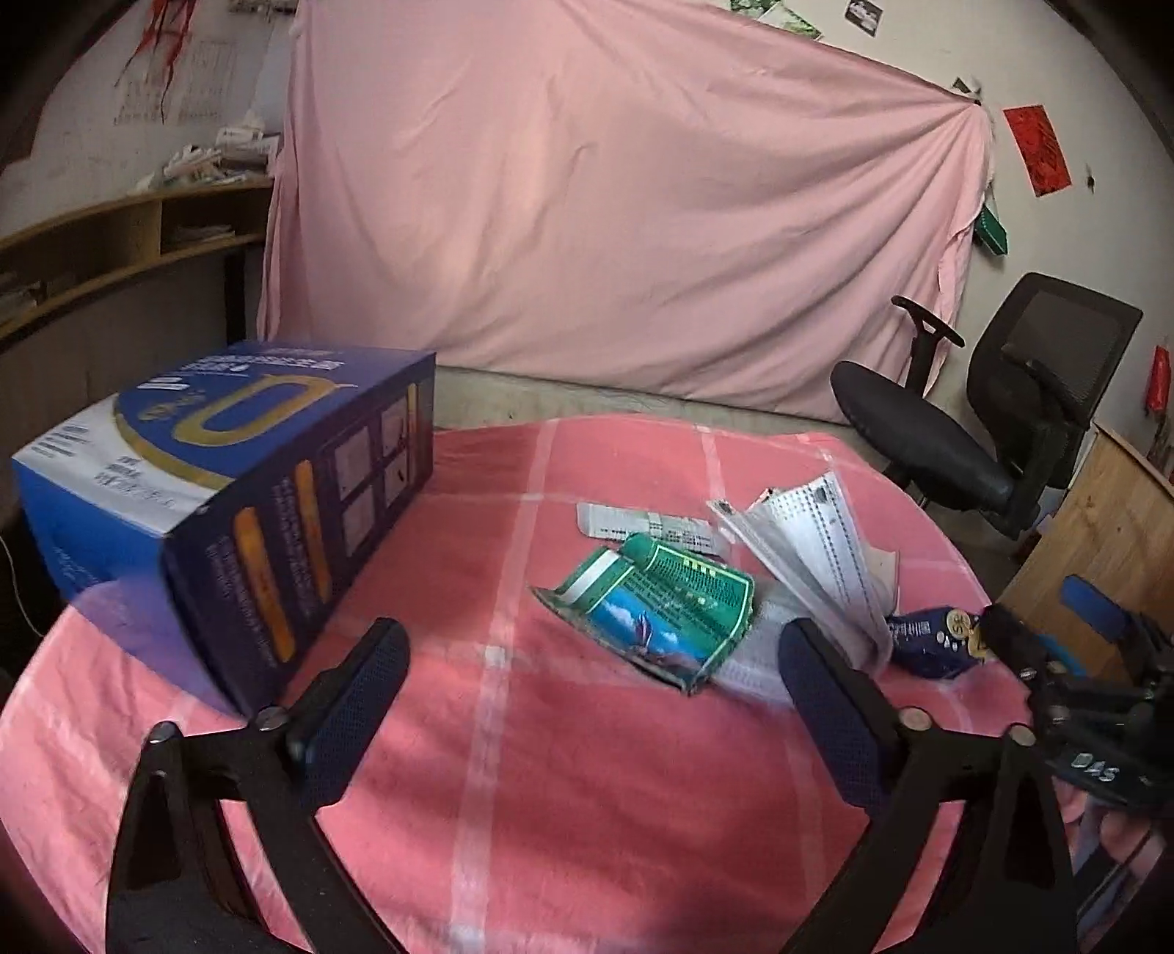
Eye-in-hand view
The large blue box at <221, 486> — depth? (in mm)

83 mm, roughly.

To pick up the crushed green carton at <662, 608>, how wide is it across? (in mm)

Approximately 69 mm.

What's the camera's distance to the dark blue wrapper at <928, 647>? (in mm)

About 165 mm.

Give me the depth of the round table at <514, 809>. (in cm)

Close to 10.6 cm.

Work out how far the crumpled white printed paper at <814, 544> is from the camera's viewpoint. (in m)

The depth is 0.147 m.

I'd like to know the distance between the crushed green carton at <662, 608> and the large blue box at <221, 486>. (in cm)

Roughly 15.1 cm.

